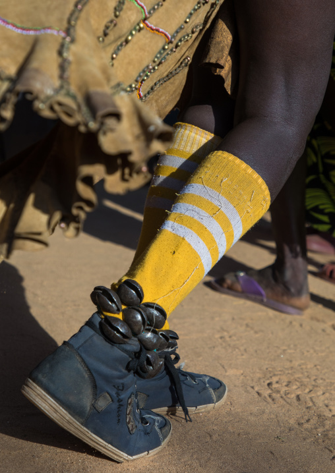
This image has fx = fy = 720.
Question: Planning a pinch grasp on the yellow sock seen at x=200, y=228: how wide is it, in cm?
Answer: 10.8 centimetres

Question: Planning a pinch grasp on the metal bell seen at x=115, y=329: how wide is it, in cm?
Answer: 3.5 centimetres

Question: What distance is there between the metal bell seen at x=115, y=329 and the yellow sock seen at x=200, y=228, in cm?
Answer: 20.0 centimetres

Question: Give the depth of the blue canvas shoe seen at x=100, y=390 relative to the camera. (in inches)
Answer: 43.3 inches

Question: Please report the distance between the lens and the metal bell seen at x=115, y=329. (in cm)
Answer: 107.8 centimetres

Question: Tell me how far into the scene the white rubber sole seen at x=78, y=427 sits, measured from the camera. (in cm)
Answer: 107.5 centimetres

